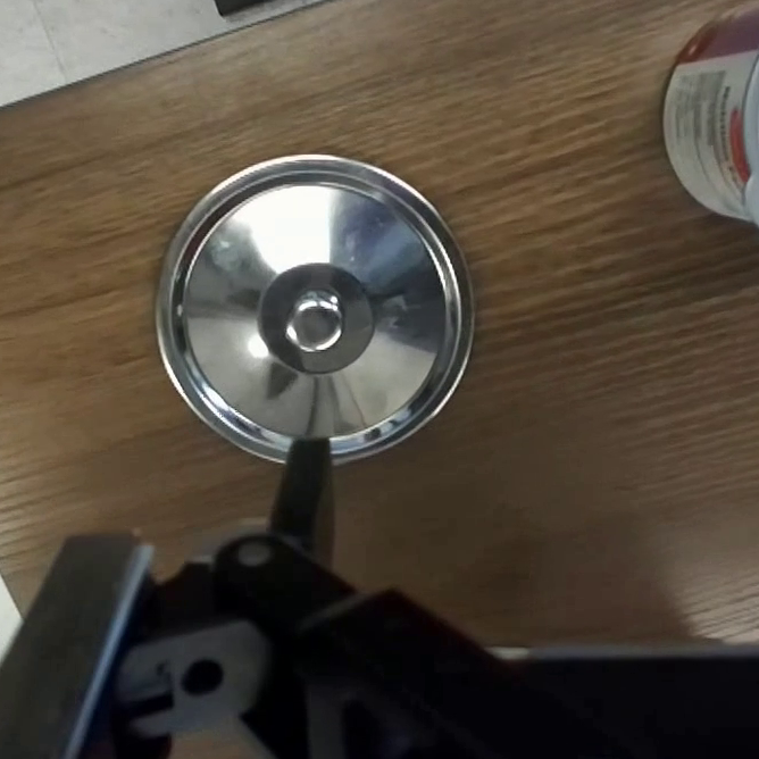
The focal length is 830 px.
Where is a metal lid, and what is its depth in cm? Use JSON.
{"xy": [311, 283], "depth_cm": 26.6}
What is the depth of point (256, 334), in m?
0.27
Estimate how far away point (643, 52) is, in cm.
25.3
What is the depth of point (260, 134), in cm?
25.8
